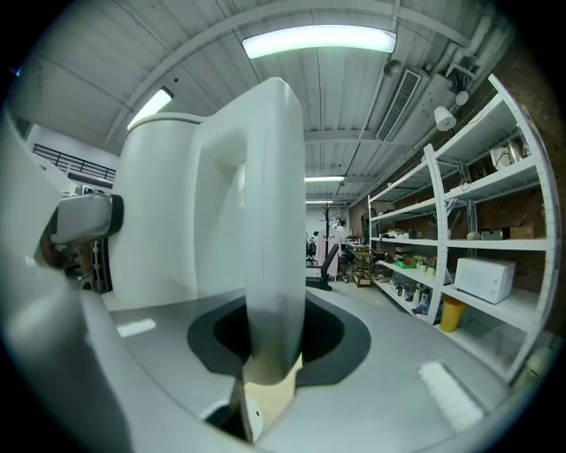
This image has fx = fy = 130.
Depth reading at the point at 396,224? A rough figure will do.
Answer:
Approximately 8ft
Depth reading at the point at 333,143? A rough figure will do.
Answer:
Approximately 8ft
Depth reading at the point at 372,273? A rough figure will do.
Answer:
Approximately 8ft
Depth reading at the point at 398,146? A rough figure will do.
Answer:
Approximately 7ft
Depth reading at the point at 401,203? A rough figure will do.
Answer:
Approximately 8ft
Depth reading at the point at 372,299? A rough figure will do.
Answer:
Approximately 6ft
